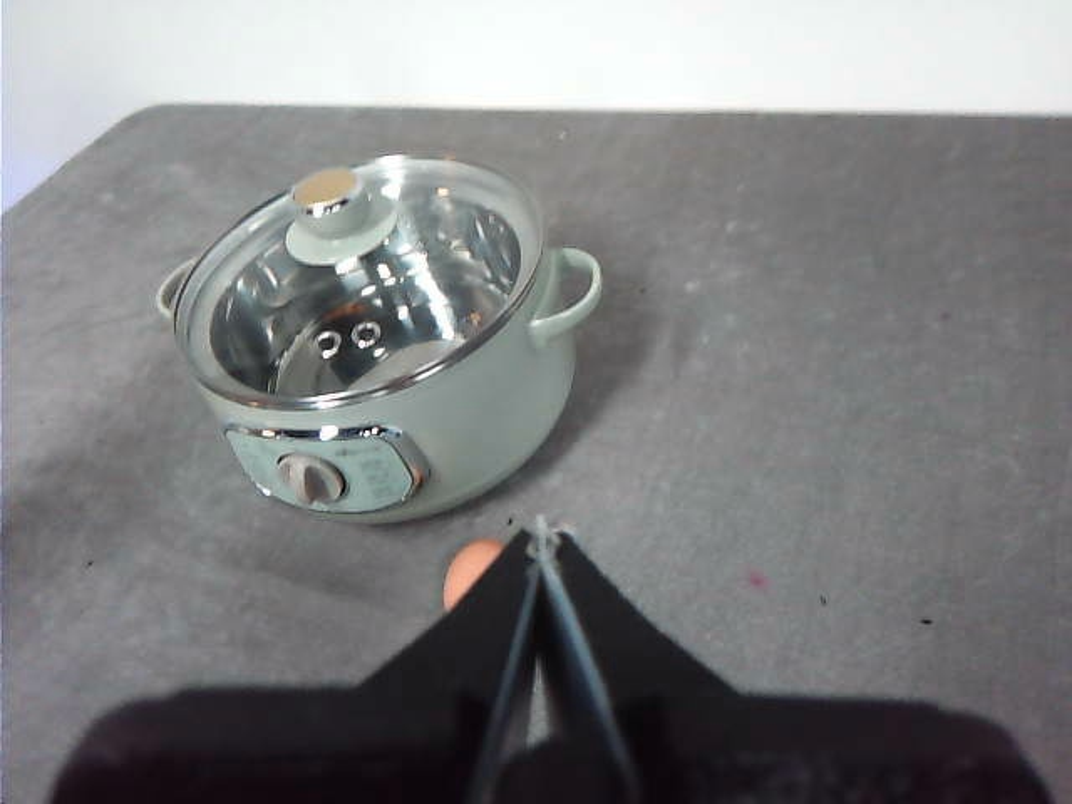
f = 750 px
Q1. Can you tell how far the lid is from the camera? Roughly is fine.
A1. 54 cm

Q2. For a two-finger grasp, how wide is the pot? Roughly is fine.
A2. 22 cm

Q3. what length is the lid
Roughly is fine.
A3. 23 cm

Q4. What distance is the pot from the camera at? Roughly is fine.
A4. 56 cm

